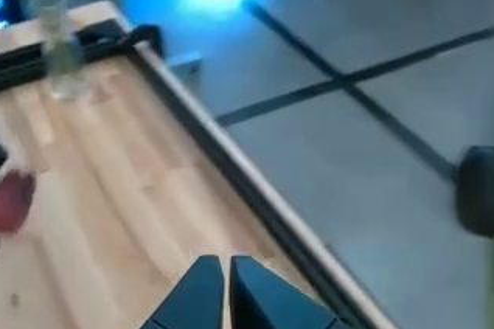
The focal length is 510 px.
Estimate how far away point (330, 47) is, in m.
2.318
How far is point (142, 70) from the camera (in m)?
0.784
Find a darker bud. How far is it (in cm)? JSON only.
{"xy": [491, 182], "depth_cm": 22.8}
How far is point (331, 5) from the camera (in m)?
2.570
